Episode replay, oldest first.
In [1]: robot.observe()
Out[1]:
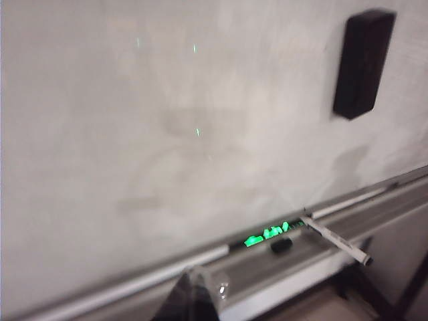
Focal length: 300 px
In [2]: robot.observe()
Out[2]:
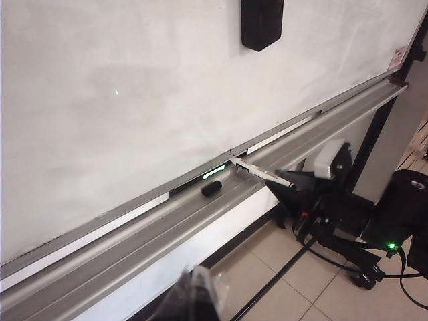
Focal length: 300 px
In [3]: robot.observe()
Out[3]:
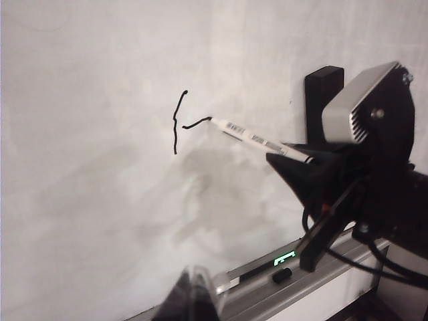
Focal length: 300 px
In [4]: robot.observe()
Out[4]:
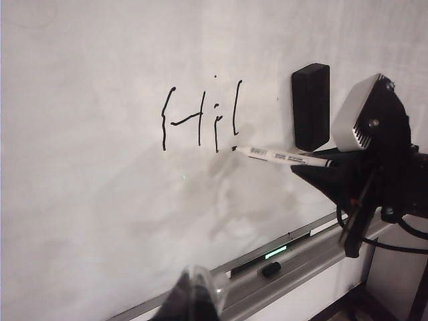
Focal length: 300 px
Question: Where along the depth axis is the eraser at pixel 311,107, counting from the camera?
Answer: 42.7cm

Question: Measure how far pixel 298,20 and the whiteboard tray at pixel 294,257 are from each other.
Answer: 40.1cm

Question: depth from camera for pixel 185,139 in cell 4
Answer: 35.7cm

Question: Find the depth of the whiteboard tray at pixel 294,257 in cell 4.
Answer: 56.4cm

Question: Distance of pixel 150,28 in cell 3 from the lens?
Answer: 27.7cm

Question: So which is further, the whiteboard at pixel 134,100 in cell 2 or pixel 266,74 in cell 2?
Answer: Pixel 266,74 in cell 2

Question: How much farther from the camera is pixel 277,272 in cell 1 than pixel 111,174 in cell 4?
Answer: 12.1cm

